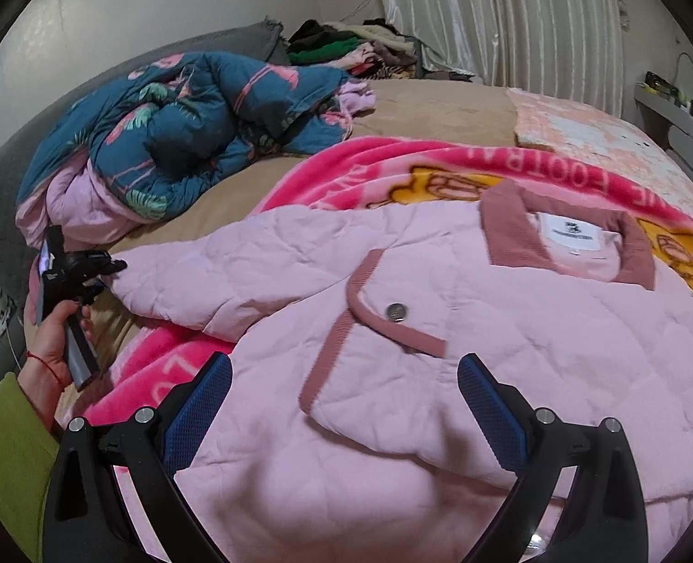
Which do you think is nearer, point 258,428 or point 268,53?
point 258,428

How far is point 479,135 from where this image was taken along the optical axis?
0.534 metres

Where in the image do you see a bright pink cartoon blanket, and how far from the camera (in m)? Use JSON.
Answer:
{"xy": [394, 169], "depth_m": 0.411}

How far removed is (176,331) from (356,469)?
0.235 metres

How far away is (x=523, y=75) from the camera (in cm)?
143.4

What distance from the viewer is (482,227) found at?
0.849 feet

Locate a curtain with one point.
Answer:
(507, 28)

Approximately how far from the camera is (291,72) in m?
0.547

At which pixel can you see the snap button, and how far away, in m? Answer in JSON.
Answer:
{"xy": [397, 311], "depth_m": 0.182}

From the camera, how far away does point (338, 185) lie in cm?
41.4

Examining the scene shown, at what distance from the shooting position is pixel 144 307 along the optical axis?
10.89 inches

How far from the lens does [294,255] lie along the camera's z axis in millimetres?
271

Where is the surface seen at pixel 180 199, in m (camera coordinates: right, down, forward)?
(-0.371, -0.182, 0.529)

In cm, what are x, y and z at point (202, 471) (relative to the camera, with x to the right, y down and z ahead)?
(-10.2, 13.6, 14.7)

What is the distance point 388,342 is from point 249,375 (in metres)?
0.107

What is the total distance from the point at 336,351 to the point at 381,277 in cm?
6.9

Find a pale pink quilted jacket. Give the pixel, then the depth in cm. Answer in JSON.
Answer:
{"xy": [462, 344], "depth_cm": 16.0}

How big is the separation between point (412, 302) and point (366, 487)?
126 millimetres

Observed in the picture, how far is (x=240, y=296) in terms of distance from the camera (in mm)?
238

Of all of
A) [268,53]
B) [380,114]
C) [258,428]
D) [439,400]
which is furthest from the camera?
[268,53]

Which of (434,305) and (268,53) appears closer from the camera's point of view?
(434,305)
